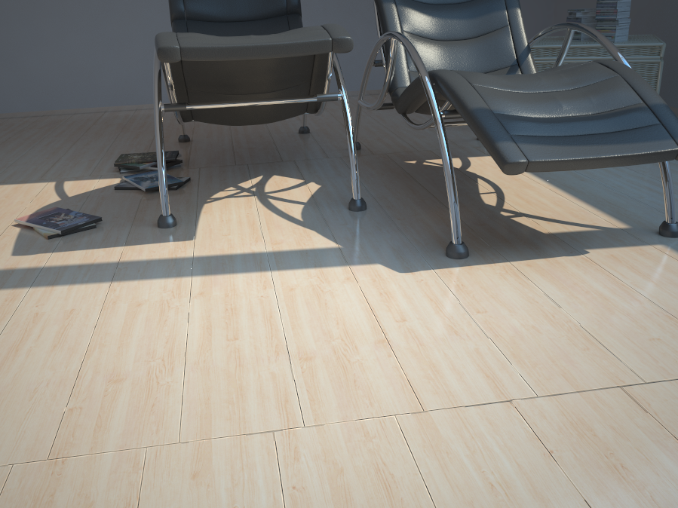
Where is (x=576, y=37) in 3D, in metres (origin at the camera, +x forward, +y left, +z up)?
(3.97, -1.40, 1.28)

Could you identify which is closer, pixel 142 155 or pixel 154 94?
pixel 154 94

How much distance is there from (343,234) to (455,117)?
22.4 inches

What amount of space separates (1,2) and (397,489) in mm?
5311

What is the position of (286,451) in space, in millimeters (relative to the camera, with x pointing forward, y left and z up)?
(1280, 101, -378)

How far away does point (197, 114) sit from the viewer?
308cm

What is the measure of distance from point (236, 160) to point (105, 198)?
847mm

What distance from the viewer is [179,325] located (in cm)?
180

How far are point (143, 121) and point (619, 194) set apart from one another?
3485 millimetres

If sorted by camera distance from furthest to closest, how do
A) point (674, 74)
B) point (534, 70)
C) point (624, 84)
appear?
point (674, 74)
point (534, 70)
point (624, 84)

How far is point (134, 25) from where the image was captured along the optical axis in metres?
5.32

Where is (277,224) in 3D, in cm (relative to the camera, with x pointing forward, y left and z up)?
(258, 24, 11)

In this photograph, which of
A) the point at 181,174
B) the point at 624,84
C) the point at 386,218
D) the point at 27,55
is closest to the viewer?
the point at 624,84

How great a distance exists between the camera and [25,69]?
5290mm

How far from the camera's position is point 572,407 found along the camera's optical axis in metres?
1.39

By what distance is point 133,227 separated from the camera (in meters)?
2.60

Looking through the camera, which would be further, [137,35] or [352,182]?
[137,35]

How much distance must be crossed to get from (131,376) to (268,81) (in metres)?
1.67

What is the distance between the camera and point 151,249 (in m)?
2.36

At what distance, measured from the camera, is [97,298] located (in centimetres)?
198

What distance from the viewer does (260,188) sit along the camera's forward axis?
3083 millimetres

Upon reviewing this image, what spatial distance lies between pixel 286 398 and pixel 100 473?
1.33ft

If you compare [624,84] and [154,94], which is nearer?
[624,84]
